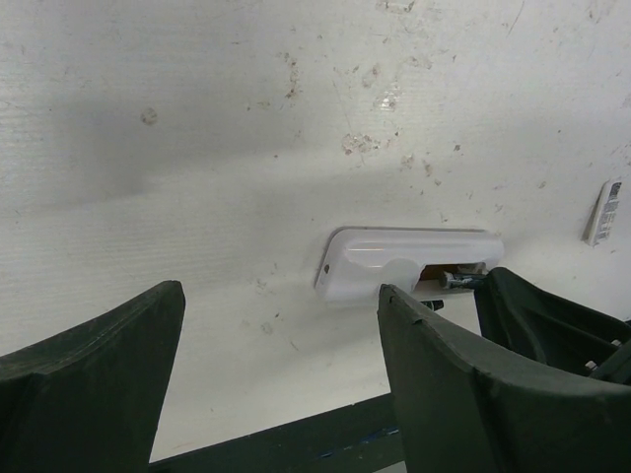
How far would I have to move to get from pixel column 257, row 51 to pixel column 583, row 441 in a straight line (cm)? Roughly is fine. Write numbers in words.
Sixteen centimetres.
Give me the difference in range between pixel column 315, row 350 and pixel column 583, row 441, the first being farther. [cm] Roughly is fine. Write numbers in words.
Twenty-four centimetres.
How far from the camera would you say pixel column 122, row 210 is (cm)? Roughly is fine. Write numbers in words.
Eighteen centimetres.
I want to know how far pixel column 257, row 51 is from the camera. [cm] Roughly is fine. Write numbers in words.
Seventeen centimetres.
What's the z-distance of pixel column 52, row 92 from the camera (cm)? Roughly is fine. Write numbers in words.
Fifteen centimetres.
